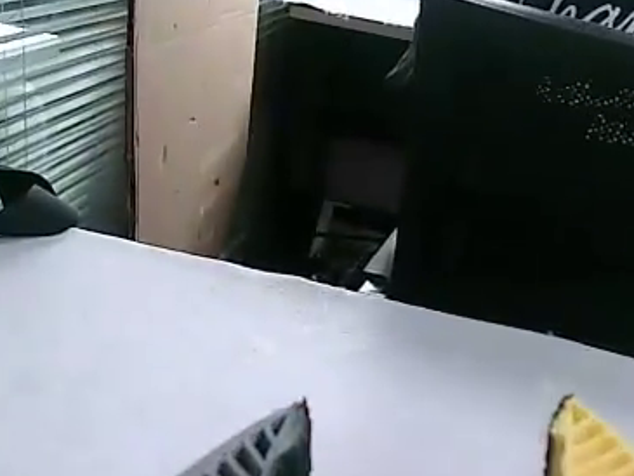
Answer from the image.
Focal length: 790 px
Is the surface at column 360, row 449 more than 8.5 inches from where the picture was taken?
yes
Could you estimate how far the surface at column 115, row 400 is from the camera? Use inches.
12.6 inches
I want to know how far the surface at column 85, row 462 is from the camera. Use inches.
11.5 inches
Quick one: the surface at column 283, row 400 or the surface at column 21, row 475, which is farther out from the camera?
the surface at column 283, row 400
